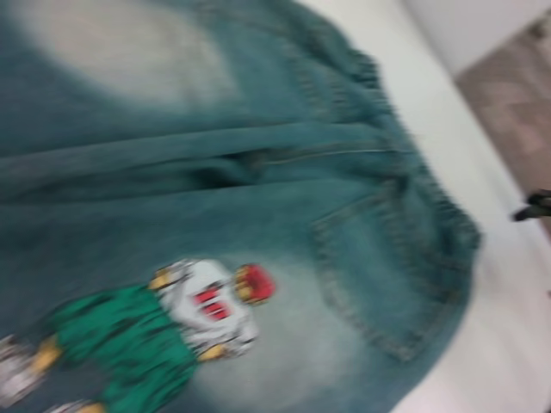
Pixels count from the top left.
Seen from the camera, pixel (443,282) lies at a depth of 46.8 centimetres.
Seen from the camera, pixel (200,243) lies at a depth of 29.2 centimetres.
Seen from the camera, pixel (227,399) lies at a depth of 25.3 centimetres.
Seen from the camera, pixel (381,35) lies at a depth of 70.3 centimetres.
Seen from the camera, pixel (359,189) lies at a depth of 44.6 centimetres.
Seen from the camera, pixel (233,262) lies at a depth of 30.4 centimetres.
